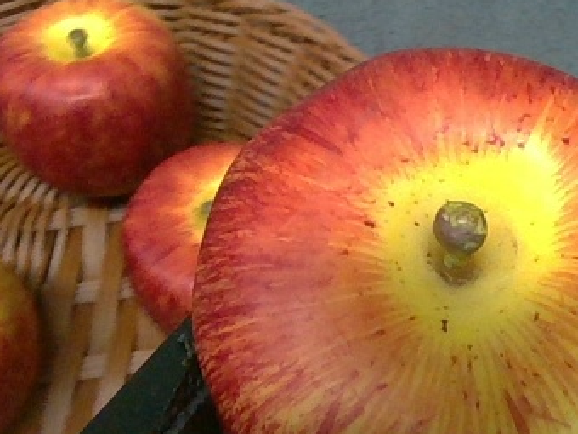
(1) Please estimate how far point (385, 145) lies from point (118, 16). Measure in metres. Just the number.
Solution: 0.19
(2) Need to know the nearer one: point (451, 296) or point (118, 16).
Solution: point (451, 296)
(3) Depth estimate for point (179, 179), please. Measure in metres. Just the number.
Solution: 0.22
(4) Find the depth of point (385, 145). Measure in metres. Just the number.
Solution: 0.08
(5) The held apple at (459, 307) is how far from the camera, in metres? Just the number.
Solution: 0.07
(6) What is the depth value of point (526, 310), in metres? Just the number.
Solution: 0.07
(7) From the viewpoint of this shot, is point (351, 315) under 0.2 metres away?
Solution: Yes
